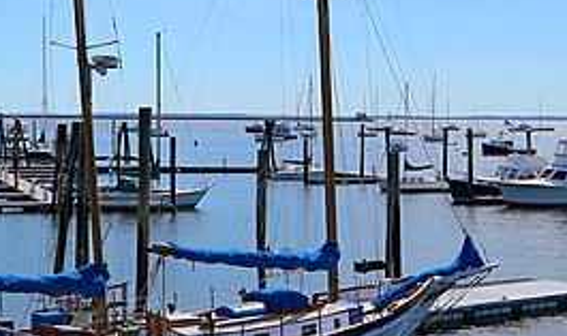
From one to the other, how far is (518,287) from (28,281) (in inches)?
931

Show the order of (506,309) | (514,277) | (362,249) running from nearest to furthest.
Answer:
(506,309)
(514,277)
(362,249)

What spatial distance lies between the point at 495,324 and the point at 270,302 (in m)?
12.0

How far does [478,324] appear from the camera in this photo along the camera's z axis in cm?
4331

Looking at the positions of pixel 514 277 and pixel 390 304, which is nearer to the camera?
pixel 390 304

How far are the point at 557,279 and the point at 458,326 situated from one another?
49.0 feet

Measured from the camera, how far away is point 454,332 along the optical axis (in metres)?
41.6

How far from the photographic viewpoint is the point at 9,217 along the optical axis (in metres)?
77.8

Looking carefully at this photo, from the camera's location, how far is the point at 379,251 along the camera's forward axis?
67.4 meters

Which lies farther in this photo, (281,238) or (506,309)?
(281,238)

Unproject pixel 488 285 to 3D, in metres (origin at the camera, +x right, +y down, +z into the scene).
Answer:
(7.76, 4.47, 48.92)

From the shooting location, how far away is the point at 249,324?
3286 centimetres

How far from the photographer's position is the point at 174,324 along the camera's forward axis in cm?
3272

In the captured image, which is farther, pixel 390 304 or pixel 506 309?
pixel 506 309

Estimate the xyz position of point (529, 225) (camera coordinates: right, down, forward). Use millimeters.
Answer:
(15445, 3622, 81313)

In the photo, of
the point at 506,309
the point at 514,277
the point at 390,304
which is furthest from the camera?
the point at 514,277

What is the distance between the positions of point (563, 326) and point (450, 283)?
290 inches

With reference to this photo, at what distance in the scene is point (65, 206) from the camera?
4611 centimetres

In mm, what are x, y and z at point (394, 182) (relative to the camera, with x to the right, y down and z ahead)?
(4253, 568, 49026)

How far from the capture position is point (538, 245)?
232 ft

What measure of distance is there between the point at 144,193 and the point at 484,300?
1395 cm

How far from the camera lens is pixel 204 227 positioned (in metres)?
77.4

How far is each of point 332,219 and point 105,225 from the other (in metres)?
42.0
